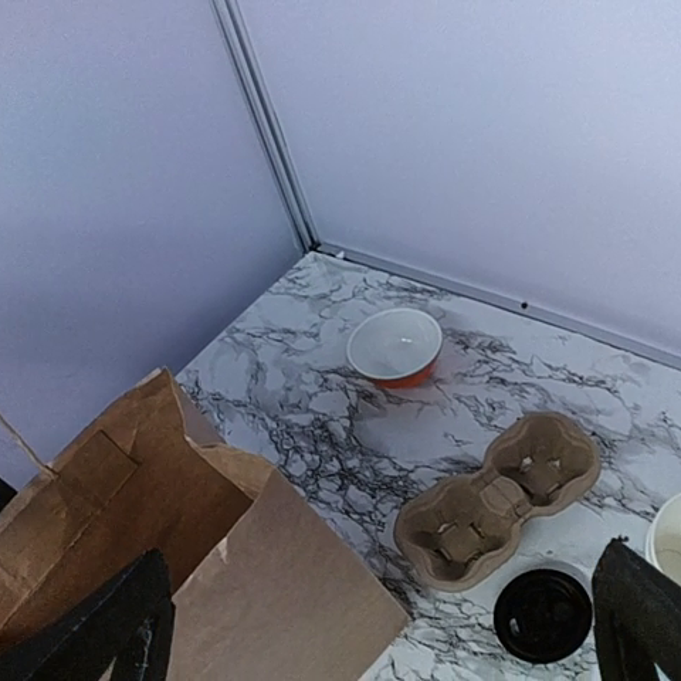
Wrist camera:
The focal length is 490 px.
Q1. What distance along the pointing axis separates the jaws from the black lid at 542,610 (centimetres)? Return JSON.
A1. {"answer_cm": 17.3}

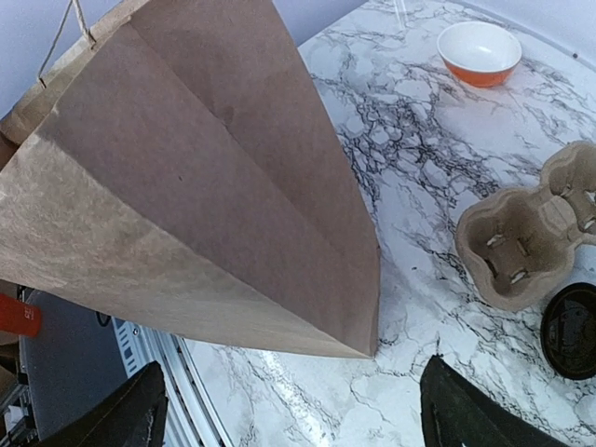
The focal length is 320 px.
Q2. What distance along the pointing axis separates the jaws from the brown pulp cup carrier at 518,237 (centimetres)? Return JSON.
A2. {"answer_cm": 17.0}

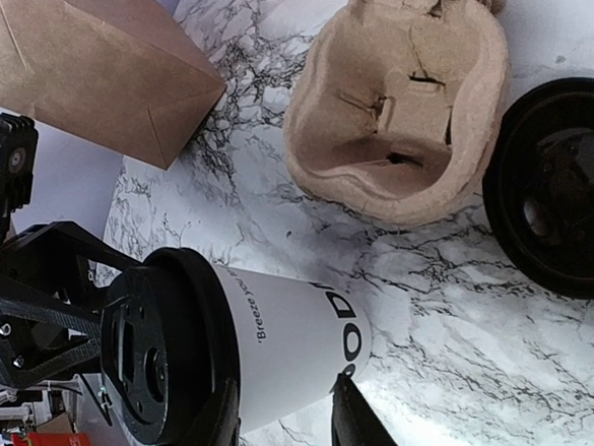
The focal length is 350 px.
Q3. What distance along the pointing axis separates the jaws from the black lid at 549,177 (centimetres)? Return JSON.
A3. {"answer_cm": 5.6}

